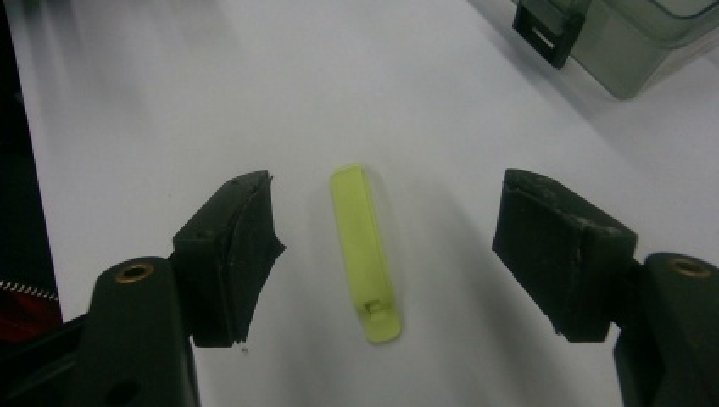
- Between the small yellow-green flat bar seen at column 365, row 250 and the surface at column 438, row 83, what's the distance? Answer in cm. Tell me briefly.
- Around 7.9 cm, point to point.
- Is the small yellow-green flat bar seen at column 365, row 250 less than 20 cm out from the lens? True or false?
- true
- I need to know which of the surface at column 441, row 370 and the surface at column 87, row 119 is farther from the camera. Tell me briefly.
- the surface at column 87, row 119
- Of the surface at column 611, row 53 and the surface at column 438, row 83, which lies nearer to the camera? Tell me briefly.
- Looks like the surface at column 611, row 53.
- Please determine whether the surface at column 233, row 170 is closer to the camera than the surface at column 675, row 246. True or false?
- false
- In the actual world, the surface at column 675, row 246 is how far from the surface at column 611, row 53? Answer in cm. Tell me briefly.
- I get 6.7 cm.
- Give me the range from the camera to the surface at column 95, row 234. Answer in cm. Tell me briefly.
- The surface at column 95, row 234 sits about 17.7 cm away.
